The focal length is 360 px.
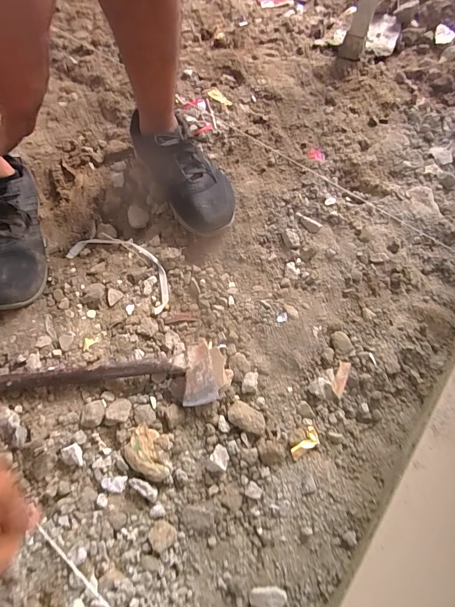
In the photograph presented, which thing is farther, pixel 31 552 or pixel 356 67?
pixel 356 67

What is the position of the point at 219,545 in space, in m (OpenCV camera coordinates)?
(-0.008, 0.270, 0.419)

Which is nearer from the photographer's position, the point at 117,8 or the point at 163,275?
the point at 117,8

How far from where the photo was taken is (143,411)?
0.469m

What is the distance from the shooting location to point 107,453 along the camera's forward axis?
448mm

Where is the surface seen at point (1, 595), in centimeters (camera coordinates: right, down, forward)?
(-22.8, 29.4, 38.8)

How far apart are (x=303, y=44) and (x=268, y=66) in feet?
0.428

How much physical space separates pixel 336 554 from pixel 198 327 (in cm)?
31.5

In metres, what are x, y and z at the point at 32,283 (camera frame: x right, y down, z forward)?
(-0.279, -0.030, 0.516)

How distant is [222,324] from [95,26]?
2.707ft

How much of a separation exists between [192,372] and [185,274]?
0.160 meters

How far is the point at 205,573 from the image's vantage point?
40.7 centimetres

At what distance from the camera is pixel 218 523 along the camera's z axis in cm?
42.9

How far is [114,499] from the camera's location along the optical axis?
0.427m

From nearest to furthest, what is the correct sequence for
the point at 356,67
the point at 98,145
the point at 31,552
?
the point at 31,552 < the point at 98,145 < the point at 356,67

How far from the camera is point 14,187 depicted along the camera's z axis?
1.725 ft

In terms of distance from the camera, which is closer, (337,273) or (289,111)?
(337,273)

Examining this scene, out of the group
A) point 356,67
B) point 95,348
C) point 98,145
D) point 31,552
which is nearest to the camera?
point 31,552

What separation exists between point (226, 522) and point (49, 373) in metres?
0.280

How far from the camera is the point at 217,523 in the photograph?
429 millimetres

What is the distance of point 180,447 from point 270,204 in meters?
0.408

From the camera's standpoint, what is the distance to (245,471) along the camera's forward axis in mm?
449

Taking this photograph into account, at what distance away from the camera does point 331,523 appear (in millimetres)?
417
